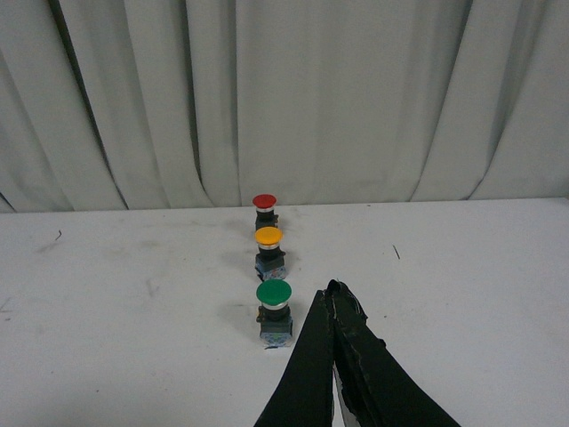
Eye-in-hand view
Of the two, the yellow button @ 268,250 and the spot at 307,347, which one is farther back?

yellow button @ 268,250

How far is the spot at 413,342 from me, looking through this camera (cm)? No need to be exact. Digits only.

41

Please estimate how far the yellow button @ 268,250 lies from the spot at 223,214. Give it in cm. No need to be exact. Digits only.

23

The spot at 500,350 is how far from the camera (cm)? No need to be exact. Digits only.

39

Quick one: depth of the spot at 317,185 (cm)? No need to be exact. Digits only.

67

Estimate how far from the lens the spot at 138,198 is. Give it in cm. No need to be exact. Digits only.

68

Could you estimate how far the spot at 223,214 is from the camera (cm)? No need to be exact. Digits only.

67

